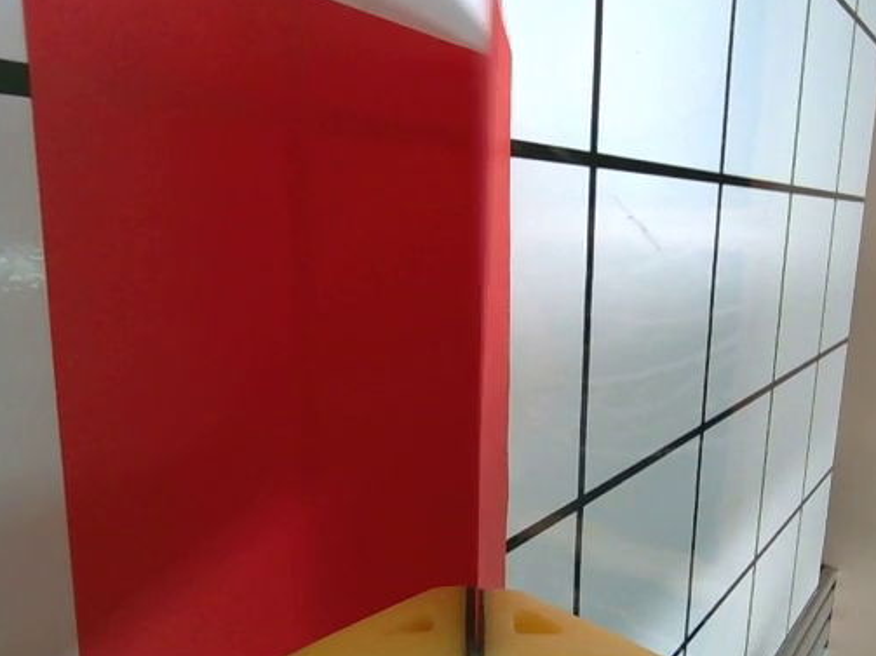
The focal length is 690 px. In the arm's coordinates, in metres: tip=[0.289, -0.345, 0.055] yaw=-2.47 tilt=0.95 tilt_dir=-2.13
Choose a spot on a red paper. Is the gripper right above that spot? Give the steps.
Red paper: pixel (260, 385)
Spot straight below the gripper: (270, 538)
Offset right in the picture ≈ 0.000 m
Offset up in the picture ≈ 0.027 m
Picture right, in the arm's axes = (cos(yaw), sin(yaw)) = (cos(-2.47), sin(-2.47)) = (-0.783, -0.622)
Picture up, in the arm's axes = (-sin(yaw), cos(yaw)) = (0.622, -0.783)
Move = offset right × picture right + offset up × picture up = 0.000 × (-0.783, -0.622) + 0.027 × (0.622, -0.783) = (0.017, -0.021) m
New position = tip + move = (0.289, -0.345) + (0.017, -0.021) = (0.306, -0.366) m
Distance to move = √(0.017² + (-0.021)²) = 0.027 m
Lined up (within 0.02 m)? 0.027 ≥ 0.02, so no
